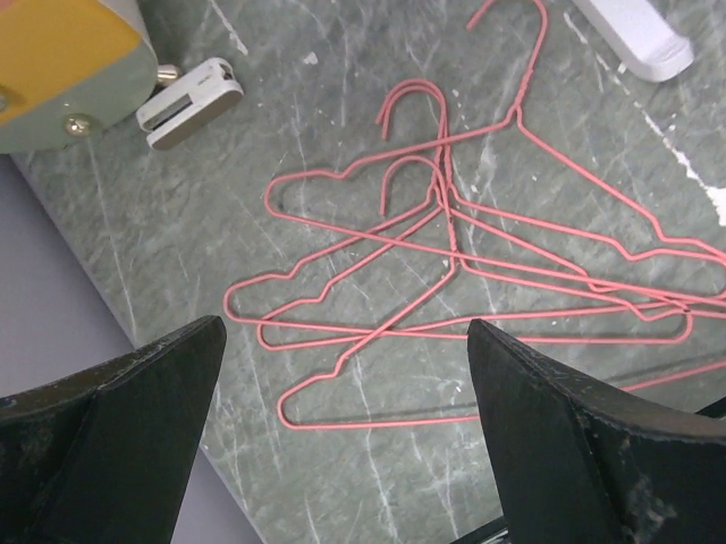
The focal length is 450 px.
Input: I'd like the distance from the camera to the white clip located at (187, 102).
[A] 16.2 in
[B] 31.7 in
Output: A
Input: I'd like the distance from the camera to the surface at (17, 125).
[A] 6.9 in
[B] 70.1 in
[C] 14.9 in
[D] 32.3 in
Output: C
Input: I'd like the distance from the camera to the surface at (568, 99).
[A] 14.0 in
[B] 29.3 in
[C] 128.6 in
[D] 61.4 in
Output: A
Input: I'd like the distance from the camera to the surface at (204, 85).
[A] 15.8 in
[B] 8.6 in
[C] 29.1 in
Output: A
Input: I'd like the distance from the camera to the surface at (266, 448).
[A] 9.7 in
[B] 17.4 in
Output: B
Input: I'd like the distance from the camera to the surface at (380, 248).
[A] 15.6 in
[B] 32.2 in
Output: A
